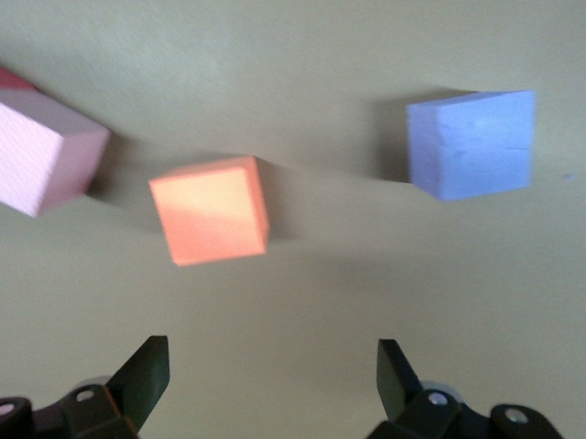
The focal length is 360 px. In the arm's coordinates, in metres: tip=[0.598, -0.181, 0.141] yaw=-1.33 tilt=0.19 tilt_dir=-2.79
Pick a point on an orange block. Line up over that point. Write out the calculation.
Orange block: at (211, 222)
Spot straight below the gripper: (279, 248)
Offset right in the picture ≈ -0.043 m
Offset up in the picture ≈ 0.042 m
Picture right, in the arm's axes = (cos(yaw), sin(yaw)) = (cos(-1.33), sin(-1.33)) = (0.238, -0.971)
Picture up, in the arm's axes = (-sin(yaw), cos(yaw)) = (0.971, 0.238)
Move = offset right * picture right + offset up * picture up = -0.043 * (0.238, -0.971) + 0.042 * (0.971, 0.238) = (0.031, 0.052) m
Target = tip + move = (0.598, -0.181) + (0.031, 0.052) = (0.629, -0.129) m
Length of the move = sqrt(0.031^2 + 0.052^2) = 0.061 m
Already lined up (within 0.02 m)? 0.061 >= 0.02, so no
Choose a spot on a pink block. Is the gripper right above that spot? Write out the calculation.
Pink block: at (41, 155)
Spot straight below the gripper: (279, 248)
Offset right in the picture ≈ -0.143 m
Offset up in the picture ≈ 0.090 m
Picture right, in the arm's axes = (cos(yaw), sin(yaw)) = (cos(-1.33), sin(-1.33)) = (0.238, -0.971)
Picture up, in the arm's axes = (-sin(yaw), cos(yaw)) = (0.971, 0.238)
Move = offset right * picture right + offset up * picture up = -0.143 * (0.238, -0.971) + 0.090 * (0.971, 0.238) = (0.053, 0.160) m
Target = tip + move = (0.598, -0.181) + (0.053, 0.160) = (0.651, -0.021) m
Length of the move = sqrt(0.053^2 + 0.160^2) = 0.169 m
Lined up (within 0.02 m)? 0.169 >= 0.02, so no
